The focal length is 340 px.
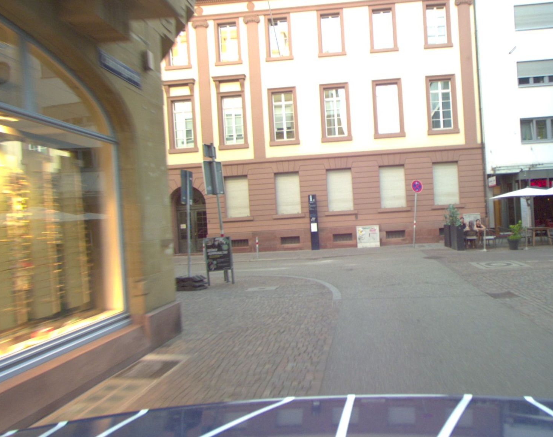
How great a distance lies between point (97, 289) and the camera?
4704 mm

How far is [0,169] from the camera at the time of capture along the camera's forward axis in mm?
22319

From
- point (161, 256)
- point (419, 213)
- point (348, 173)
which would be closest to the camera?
point (161, 256)

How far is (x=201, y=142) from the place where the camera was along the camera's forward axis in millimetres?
19310

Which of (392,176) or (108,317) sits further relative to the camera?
(392,176)

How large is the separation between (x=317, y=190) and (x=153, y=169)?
1324cm

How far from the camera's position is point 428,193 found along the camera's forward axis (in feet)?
53.2

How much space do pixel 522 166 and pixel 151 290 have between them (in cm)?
1741

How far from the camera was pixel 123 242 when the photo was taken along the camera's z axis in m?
4.52

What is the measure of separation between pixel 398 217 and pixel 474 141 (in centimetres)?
533

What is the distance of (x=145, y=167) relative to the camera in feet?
15.9

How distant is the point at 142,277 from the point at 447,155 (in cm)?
1562

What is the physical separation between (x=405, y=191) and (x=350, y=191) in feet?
9.20

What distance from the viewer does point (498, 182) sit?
47.2ft

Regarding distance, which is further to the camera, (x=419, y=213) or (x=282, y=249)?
(x=282, y=249)

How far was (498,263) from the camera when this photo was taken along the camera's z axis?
9.61 m

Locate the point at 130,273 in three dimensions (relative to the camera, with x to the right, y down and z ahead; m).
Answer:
(-1.64, 0.65, 4.53)

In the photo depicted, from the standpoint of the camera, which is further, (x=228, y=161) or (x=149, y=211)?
(x=228, y=161)

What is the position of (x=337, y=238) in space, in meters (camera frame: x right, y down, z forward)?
(3.20, 1.04, 17.58)

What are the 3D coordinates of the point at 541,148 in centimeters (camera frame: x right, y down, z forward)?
(1305, -352, 1477)

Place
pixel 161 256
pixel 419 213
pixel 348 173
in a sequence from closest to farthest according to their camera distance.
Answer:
pixel 161 256 → pixel 419 213 → pixel 348 173

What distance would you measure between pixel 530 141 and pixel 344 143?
30.7 ft

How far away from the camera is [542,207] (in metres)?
17.8
